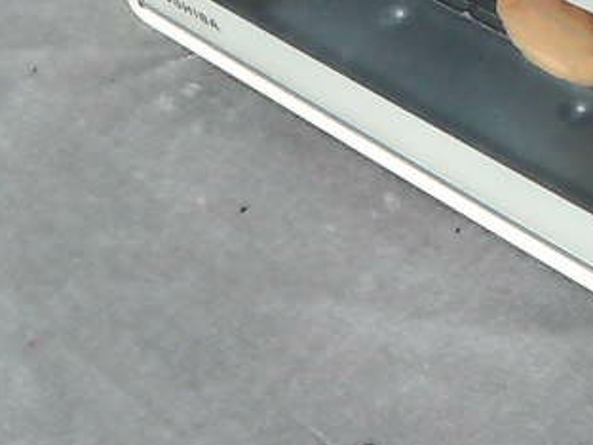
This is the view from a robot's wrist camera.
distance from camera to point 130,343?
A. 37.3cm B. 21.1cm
A
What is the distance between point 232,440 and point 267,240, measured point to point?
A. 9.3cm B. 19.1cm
A
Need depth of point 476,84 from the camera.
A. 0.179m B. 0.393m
B
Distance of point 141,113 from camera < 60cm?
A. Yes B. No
A
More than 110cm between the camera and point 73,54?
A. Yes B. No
B
